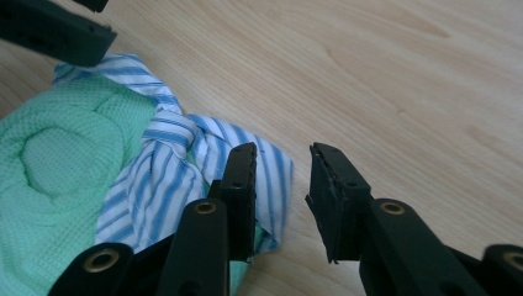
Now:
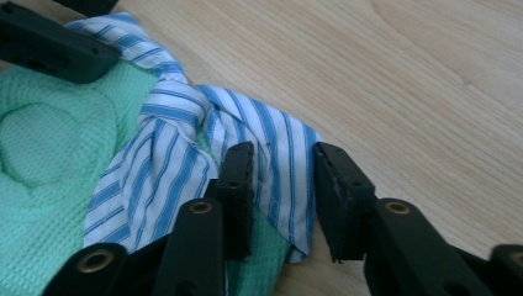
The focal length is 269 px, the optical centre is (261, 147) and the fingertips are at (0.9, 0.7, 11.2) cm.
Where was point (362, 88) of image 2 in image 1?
[317, 116]
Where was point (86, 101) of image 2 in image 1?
[97, 126]
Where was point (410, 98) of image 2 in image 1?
[355, 123]
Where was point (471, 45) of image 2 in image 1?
[403, 80]
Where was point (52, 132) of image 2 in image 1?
[70, 153]
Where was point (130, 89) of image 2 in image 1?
[134, 117]
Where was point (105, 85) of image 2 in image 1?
[114, 114]
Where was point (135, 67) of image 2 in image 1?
[139, 97]
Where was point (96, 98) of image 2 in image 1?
[106, 123]
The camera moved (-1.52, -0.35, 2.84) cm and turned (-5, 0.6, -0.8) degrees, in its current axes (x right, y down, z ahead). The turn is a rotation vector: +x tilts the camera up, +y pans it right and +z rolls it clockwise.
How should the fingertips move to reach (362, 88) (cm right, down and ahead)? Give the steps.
In image 1: (317, 116)
Lens distortion: small
Without the rotation = (317, 116) rotated by (5, -0.6, 0.8) degrees = (315, 93)
Parallax in x = 315 - 362 = -47 px
Pixels from centre = 315 - 261 = 54 px
Depth = (focal length * move right - pixels from centre * move ahead) / parallax = (269 * (-1.52) - 54 * 2.84) / (-47) = (-408.88 - 153.36) / (-47) = -562.24 / (-47) = 12.0 cm
Right of the camera = (x - centre x) * depth / focal length = (362 - 261) * 12.0 / 269 = 4.5 cm
Down from the camera = (y - centre y) * depth / focal length = (88 - 147) * 12.0 / 269 = -2.6 cm
Offset = (right, down, depth) - fingertips = (4.5, -2.6, 12.0) - (0.9, 0.7, 11.2) = (3.6, -3.3, 0.8) cm
Between the fingers? no
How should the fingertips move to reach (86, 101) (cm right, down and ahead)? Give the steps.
In image 1: (97, 126)
Lens distortion: small
Without the rotation = (97, 126) rotated by (5, -0.6, 0.8) degrees = (92, 100)
Parallax in x = 92 - 86 = 6 px, too small to triangulate
Depth: about 12.0 cm
Right of the camera = (x - centre x) * depth / focal length = (86 - 261) * 12.0 / 269 = -7.8 cm
Down from the camera = (y - centre y) * depth / focal length = (101 - 147) * 12.0 / 269 = -2.1 cm
Offset = (right, down, depth) - fingertips = (-7.8, -2.1, 12.0) - (0.9, 0.7, 11.2) = (-8.7, -2.8, 0.8) cm
Between the fingers? no
